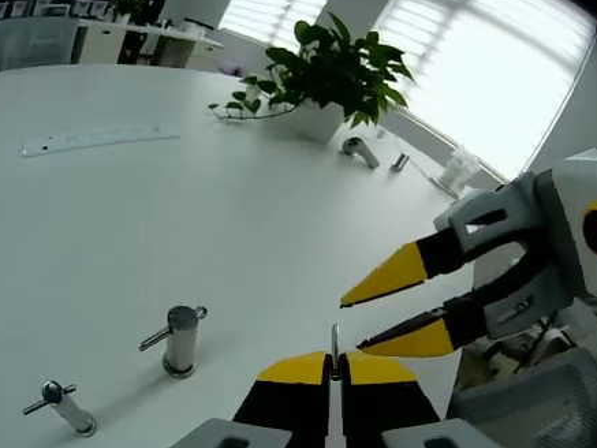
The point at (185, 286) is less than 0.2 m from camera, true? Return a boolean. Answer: false
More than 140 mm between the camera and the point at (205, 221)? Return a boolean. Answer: true
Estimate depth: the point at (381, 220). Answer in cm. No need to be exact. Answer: about 55 cm
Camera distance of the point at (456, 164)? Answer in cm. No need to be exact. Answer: about 122 cm
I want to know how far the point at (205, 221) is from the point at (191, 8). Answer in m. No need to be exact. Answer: about 4.67 m
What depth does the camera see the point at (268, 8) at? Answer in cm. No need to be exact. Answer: about 274 cm
